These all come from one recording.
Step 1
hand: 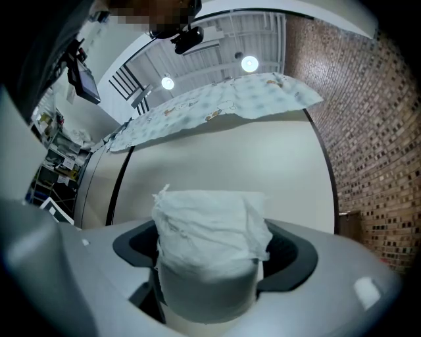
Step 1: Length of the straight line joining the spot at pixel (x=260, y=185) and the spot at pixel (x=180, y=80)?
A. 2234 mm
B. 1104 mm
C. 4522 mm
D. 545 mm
C
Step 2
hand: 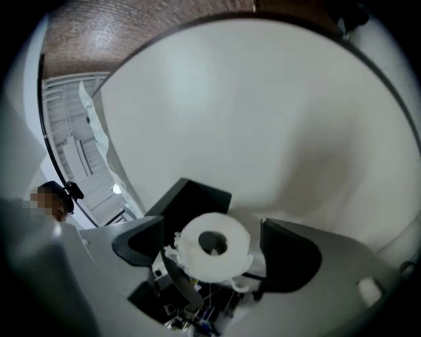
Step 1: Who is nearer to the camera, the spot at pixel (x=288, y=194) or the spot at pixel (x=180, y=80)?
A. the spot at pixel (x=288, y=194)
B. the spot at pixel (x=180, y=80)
A
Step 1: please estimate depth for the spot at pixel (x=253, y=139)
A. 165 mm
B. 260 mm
B
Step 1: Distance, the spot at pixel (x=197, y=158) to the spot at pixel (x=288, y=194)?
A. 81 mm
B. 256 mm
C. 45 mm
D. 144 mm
B
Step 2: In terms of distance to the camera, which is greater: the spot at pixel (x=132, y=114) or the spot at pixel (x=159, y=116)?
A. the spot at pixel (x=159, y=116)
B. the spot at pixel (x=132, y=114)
B
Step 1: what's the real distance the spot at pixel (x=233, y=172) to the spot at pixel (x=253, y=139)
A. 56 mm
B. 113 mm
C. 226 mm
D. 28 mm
B
